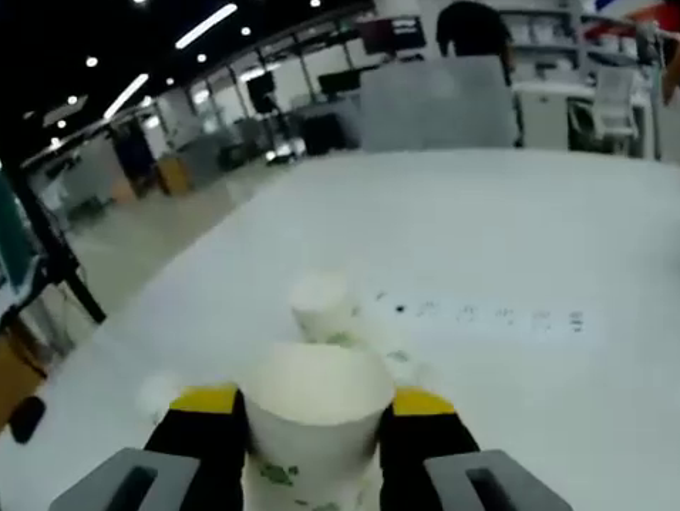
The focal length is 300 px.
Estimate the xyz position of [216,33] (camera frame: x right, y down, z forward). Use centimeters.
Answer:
(-207.1, -398.7, 396.5)

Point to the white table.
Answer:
[579,406]

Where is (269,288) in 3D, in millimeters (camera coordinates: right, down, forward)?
(-101, 47, 426)

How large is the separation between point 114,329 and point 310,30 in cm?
572.2

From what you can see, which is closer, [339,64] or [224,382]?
[224,382]

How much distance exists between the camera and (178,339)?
1.201ft

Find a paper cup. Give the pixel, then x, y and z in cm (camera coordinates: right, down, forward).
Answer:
(313, 444), at (-0.7, 5.8, 7.9)

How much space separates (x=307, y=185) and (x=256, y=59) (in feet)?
17.305

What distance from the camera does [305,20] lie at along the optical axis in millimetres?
4126

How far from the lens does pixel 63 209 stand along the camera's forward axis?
394.3cm

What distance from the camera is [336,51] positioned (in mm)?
4560

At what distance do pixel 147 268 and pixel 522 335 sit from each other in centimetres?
313.8

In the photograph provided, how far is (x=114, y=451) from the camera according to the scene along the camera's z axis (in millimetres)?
210

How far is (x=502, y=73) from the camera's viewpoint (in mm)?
627

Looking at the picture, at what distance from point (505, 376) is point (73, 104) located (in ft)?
19.649

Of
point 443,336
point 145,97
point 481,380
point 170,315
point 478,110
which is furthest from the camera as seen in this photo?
point 145,97

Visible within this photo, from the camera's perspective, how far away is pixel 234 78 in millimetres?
4678

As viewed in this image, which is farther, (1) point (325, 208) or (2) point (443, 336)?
(1) point (325, 208)

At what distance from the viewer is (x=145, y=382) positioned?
0.303 m
